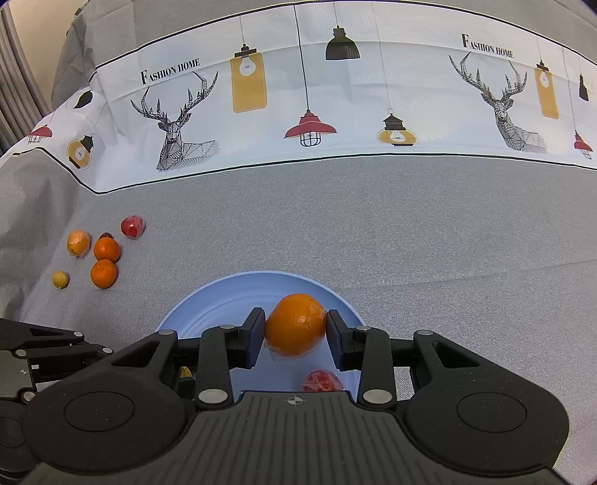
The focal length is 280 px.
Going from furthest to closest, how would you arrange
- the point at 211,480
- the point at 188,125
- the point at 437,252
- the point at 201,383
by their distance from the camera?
1. the point at 188,125
2. the point at 437,252
3. the point at 201,383
4. the point at 211,480

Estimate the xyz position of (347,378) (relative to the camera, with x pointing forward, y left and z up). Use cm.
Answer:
(19.6, -3.9, -9.9)

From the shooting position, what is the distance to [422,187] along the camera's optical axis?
32.3 centimetres

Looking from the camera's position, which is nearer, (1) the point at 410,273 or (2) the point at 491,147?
(1) the point at 410,273

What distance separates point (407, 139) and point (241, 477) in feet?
1.468

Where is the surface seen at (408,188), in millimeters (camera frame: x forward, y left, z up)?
(326, -140, 77)

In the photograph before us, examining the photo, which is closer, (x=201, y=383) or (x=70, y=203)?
(x=201, y=383)

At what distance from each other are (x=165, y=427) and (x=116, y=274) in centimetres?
33.9

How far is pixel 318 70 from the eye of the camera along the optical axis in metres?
0.400

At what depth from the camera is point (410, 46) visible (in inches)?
14.18

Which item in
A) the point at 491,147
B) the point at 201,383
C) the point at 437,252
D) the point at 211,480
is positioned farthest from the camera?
the point at 491,147

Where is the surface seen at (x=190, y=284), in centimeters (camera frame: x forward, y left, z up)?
(28.5, 11.4, -3.7)

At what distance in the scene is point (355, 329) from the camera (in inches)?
4.16

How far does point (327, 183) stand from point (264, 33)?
31.0cm

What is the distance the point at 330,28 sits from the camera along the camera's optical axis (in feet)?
1.194

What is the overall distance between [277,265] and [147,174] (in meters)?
0.329

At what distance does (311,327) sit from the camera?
5.36 inches

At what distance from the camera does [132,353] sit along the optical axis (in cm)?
7.2

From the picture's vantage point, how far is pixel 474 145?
367 mm

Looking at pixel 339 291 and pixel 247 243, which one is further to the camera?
pixel 247 243

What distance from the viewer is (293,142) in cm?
41.2

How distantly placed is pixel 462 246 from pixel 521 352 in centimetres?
13.3

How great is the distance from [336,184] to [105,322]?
0.333 metres
